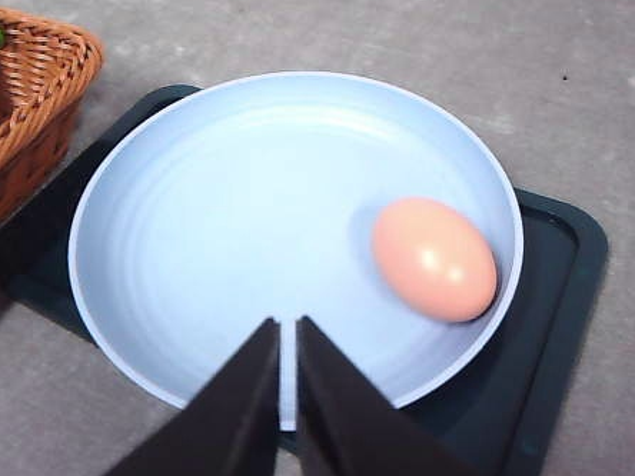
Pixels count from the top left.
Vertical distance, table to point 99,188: 1.3 inches
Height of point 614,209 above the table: 0.0 inches
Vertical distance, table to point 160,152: 0.9 inches
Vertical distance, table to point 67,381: 0.0 inches
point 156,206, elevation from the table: 0.6 inches
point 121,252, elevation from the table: 0.7 inches
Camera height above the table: 9.8 inches
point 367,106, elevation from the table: 1.0 inches
